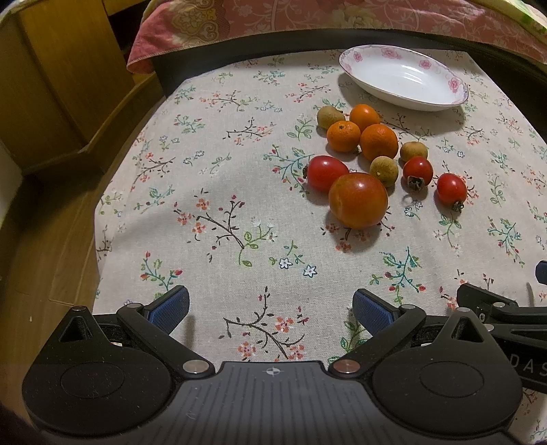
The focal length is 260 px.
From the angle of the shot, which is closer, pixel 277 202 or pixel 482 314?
pixel 482 314

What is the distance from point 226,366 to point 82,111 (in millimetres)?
794

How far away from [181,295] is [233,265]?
0.06 metres

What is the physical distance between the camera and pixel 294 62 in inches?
13.47

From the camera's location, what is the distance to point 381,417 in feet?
0.13

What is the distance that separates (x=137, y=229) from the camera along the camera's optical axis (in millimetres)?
201

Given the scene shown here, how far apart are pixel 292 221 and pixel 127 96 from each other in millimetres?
870

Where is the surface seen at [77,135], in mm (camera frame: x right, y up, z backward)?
(-555, 275, -533)

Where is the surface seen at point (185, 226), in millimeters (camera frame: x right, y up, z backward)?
(-72, 5, -204)

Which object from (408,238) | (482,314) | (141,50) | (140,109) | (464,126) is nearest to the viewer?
(482,314)

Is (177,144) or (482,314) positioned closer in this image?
(482,314)

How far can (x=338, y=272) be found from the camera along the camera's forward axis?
6.82 inches

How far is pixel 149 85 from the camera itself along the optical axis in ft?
2.63

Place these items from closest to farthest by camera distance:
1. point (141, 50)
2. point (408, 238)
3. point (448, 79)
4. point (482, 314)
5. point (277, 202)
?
point (482, 314)
point (408, 238)
point (277, 202)
point (448, 79)
point (141, 50)

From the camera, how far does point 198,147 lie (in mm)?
258

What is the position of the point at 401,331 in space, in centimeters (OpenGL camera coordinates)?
(4.3, -3.3, -7.4)

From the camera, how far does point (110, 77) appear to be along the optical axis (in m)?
0.59

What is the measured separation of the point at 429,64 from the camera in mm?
276

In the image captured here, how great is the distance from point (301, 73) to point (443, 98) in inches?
8.20

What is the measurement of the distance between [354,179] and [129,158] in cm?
30.4

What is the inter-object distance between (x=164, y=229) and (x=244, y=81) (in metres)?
0.26

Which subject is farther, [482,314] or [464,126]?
[464,126]

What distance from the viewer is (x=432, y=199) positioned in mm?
193
